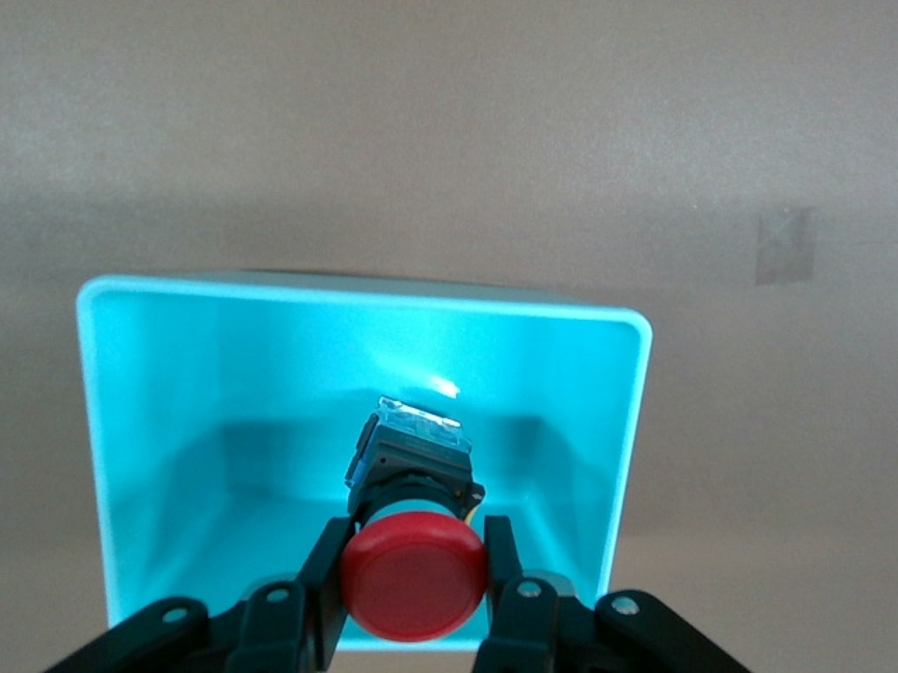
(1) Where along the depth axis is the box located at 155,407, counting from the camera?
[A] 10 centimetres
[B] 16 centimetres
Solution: B
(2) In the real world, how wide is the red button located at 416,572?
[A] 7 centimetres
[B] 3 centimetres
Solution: B
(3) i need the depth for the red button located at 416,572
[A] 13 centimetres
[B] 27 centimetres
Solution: A
